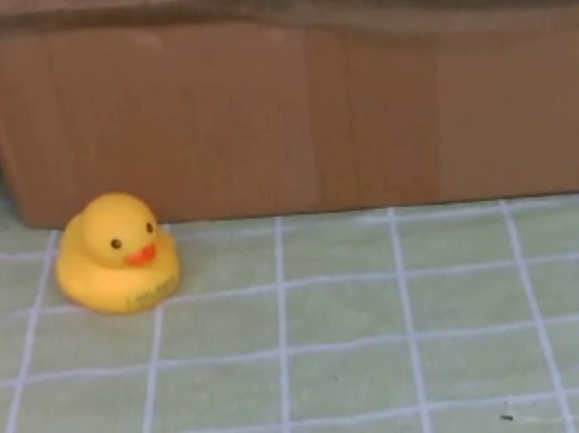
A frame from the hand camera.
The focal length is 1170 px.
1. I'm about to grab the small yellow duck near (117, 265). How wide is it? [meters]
0.045 meters wide.
